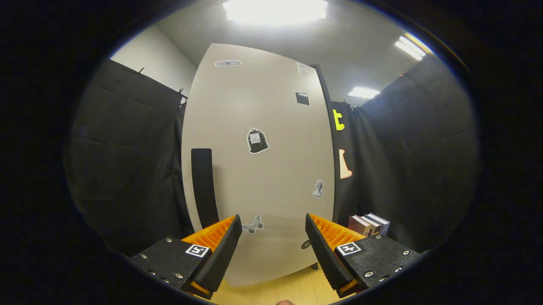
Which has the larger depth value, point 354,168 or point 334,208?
point 354,168

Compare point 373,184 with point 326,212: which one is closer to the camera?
point 326,212

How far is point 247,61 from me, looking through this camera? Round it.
27 centimetres

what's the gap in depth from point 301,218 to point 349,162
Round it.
80 centimetres

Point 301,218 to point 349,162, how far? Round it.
103 centimetres

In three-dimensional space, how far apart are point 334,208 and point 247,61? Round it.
52 centimetres

